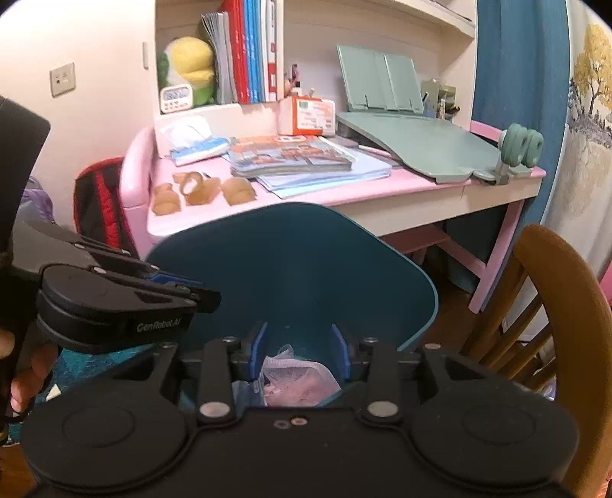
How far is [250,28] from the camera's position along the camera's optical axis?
0.450 m

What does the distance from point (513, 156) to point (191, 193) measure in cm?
52.3

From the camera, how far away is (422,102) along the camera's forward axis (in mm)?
782

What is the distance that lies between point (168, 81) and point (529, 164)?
78.9 cm

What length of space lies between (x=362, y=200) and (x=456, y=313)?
3.342ft

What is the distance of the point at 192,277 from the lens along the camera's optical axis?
0.974 ft

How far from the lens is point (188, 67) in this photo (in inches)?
19.39

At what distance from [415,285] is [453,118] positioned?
104.0 centimetres

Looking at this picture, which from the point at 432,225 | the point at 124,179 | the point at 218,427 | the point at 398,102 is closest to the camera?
the point at 218,427

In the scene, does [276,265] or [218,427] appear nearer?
[218,427]

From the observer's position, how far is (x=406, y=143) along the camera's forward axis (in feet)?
1.715

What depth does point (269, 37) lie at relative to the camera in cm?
47.6

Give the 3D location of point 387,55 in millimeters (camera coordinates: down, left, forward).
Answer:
(-650, -273, 705)

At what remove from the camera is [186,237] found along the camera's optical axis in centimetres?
27.7

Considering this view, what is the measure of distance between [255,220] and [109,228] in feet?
1.934

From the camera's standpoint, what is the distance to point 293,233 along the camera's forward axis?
342 mm

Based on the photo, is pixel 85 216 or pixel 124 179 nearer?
pixel 124 179

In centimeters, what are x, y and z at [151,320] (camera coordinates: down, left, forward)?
(2.3, 5.8, 9.8)

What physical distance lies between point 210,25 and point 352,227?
1.837 feet

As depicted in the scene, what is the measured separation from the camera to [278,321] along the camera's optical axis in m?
0.395

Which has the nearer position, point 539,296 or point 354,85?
point 539,296

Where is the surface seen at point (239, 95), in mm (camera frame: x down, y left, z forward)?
(-366, 139, 547)

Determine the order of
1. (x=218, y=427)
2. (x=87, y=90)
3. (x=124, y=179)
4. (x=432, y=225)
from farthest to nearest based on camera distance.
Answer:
(x=432, y=225) → (x=87, y=90) → (x=124, y=179) → (x=218, y=427)
